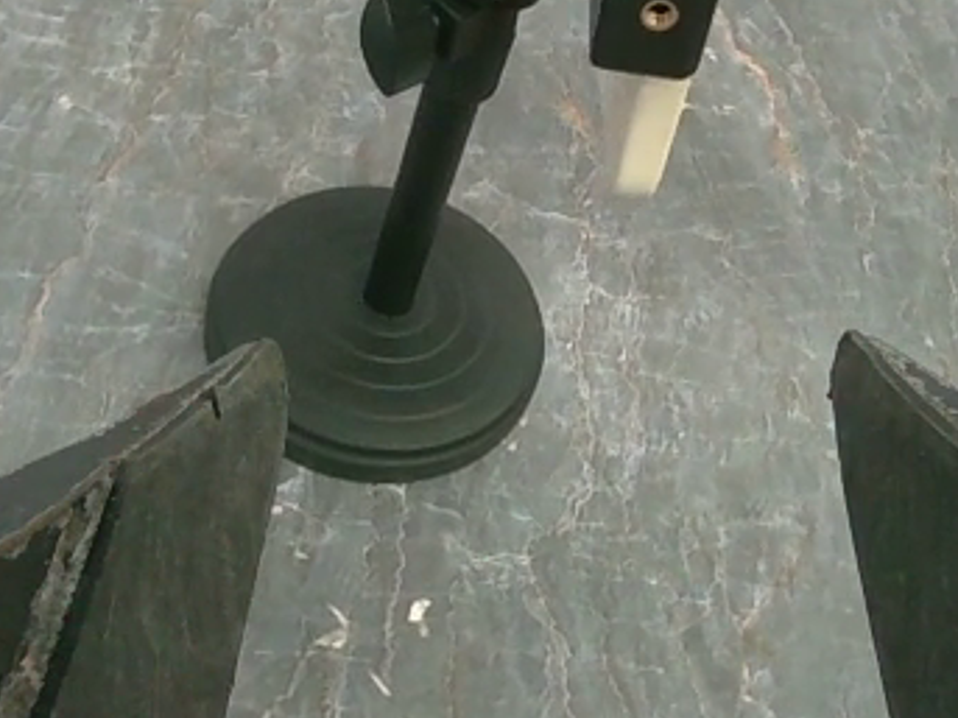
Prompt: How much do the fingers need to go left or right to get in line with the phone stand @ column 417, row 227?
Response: Left: 1.7 inches.

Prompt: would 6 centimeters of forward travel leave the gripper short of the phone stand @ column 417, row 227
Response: Yes.

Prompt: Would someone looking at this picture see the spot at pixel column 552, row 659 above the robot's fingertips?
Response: No.

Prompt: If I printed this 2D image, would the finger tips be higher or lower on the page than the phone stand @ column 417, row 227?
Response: Lower.

